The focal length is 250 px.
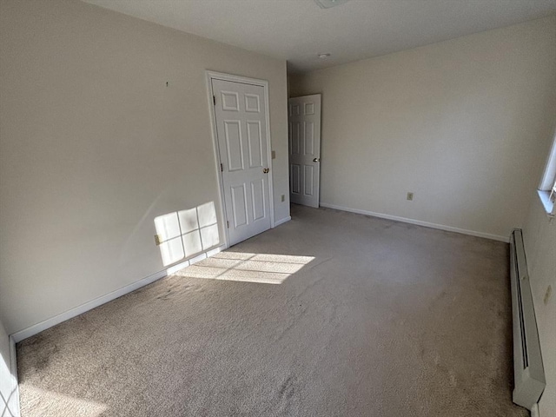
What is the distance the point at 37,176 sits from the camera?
1.76m

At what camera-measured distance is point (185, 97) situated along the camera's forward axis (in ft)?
8.16

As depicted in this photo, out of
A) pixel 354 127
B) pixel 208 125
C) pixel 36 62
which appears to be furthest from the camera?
pixel 354 127

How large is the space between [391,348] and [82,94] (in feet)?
9.34

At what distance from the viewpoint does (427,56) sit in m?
3.13

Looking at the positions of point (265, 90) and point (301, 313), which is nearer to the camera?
point (301, 313)

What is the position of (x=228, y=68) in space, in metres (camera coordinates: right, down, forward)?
(-0.54, -1.56, 2.79)

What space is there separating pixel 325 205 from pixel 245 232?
6.24 feet

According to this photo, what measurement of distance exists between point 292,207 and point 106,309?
131 inches

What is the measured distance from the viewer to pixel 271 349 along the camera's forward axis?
1699mm

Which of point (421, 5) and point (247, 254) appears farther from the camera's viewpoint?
point (247, 254)

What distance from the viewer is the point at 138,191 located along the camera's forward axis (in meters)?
2.29

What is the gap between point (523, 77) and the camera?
8.64ft

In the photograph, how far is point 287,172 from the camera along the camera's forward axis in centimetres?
388

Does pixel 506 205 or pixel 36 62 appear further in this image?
pixel 506 205

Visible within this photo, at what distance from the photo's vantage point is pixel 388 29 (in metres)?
2.51

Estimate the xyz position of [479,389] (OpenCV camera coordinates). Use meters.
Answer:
(1.12, 1.00, 1.39)

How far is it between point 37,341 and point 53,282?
1.35 ft

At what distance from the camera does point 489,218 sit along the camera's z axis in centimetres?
315

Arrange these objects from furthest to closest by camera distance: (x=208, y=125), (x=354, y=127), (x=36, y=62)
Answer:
(x=354, y=127)
(x=208, y=125)
(x=36, y=62)

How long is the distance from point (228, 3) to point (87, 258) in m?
2.31

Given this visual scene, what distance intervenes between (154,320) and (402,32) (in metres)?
3.60

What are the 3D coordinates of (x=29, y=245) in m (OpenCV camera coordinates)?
(-1.77, 0.26, 1.79)
